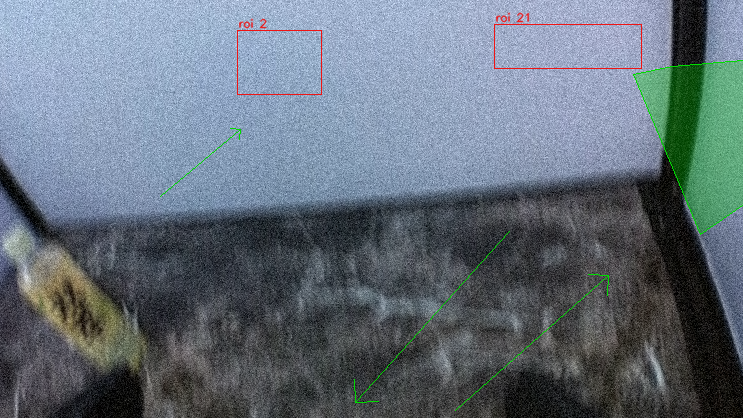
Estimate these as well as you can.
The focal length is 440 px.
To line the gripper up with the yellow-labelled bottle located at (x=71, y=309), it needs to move 9.7 in to the left.
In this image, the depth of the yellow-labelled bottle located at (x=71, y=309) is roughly 14.2 in.
